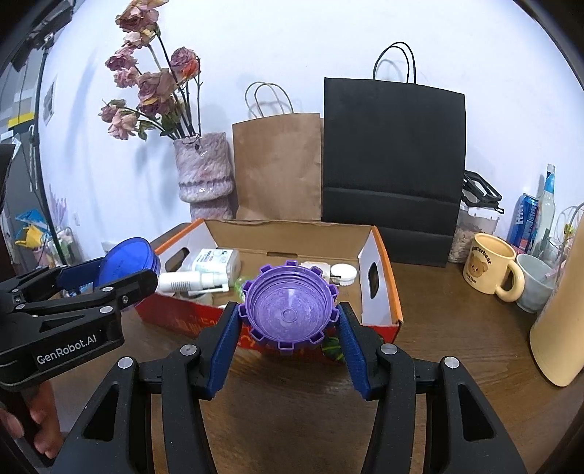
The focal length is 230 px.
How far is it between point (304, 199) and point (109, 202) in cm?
89.7

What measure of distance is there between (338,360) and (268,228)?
263mm

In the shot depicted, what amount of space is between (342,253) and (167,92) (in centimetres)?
45.0

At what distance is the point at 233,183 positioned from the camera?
19.53 inches

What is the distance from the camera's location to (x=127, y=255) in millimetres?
150

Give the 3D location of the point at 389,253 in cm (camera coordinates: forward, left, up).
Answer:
(38.1, -18.5, -1.2)

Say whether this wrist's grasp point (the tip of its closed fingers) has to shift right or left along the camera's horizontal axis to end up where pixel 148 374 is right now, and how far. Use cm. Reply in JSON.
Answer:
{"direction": "left", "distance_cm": 5.3}

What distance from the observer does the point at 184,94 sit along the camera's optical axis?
1.039ft

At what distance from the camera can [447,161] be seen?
0.281 meters

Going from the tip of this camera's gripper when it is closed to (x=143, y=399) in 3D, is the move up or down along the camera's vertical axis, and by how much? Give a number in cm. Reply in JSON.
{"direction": "down", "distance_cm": 1.8}

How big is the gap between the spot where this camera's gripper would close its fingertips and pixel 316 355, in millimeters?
108

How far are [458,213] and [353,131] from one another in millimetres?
233

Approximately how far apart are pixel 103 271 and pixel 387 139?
1.342 feet

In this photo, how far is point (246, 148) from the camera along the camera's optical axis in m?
0.446

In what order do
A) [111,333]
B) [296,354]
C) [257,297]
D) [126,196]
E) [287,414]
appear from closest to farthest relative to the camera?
1. [111,333]
2. [257,297]
3. [287,414]
4. [296,354]
5. [126,196]

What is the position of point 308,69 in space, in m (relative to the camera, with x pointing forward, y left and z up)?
(0.363, -0.043, 0.378)

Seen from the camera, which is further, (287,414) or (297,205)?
(297,205)

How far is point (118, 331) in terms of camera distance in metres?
0.077

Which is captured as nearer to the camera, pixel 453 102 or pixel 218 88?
pixel 453 102

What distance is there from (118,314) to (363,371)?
0.365 feet

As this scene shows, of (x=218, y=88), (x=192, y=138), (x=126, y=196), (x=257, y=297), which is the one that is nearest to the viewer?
(x=257, y=297)

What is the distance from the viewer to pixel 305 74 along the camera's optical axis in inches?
14.61

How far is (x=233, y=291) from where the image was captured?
321 millimetres

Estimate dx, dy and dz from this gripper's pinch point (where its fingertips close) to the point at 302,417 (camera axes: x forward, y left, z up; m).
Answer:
(0.029, -0.011, -0.116)

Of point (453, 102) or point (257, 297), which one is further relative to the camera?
point (453, 102)

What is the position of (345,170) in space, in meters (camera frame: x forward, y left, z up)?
(0.351, -0.095, 0.128)

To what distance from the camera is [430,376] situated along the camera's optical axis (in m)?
0.060
